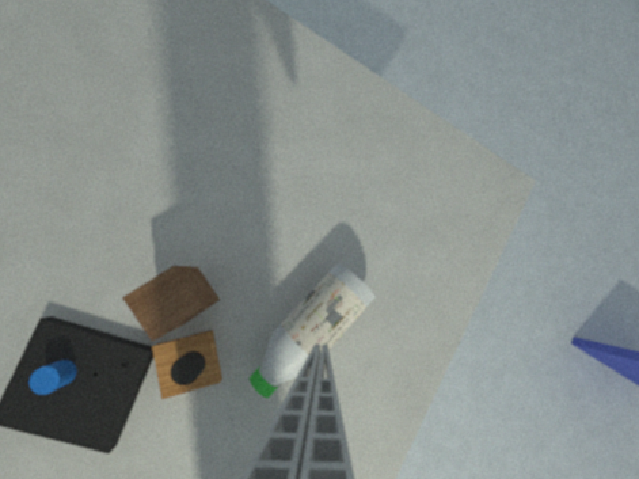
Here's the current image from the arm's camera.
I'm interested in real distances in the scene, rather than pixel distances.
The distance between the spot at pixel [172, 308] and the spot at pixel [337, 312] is 0.154 m.
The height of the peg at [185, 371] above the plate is 0.021 m.
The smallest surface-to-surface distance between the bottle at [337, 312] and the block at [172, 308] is 0.070 m.
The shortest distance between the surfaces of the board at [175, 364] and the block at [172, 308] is 0.012 m.
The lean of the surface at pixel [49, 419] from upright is 90°.
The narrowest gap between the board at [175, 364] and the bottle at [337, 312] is 0.036 m.
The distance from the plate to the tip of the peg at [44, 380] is 0.022 m.
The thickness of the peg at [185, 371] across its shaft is 0.028 m.
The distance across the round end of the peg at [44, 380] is 0.025 m.
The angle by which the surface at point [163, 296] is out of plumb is 90°.
